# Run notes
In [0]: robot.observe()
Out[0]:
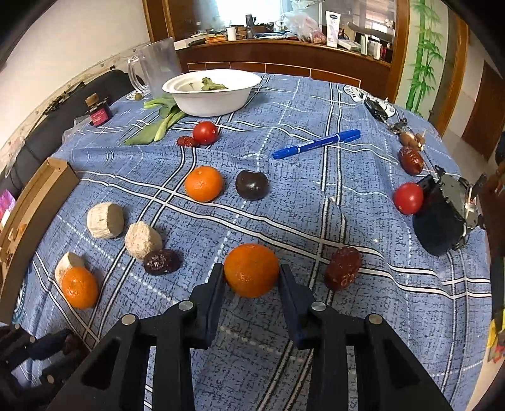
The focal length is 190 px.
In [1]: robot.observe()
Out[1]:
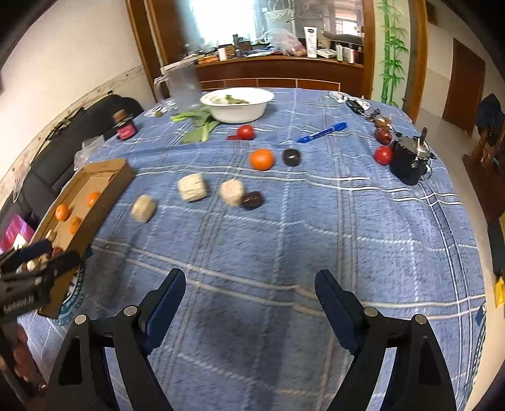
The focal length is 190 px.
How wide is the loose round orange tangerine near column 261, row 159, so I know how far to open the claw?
36 mm
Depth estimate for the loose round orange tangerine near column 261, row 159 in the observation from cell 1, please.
About 254 mm from the camera.
